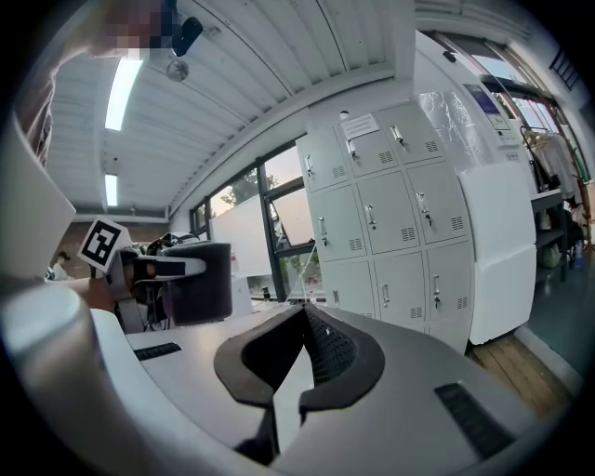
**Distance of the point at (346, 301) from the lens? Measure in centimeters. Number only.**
77.3

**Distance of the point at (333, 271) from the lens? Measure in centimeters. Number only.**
81.2

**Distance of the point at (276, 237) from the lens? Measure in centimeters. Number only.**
189.9

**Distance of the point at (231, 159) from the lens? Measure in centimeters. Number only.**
196.5

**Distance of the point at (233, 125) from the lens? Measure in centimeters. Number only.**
158.5

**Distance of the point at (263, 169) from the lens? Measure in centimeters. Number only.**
203.8

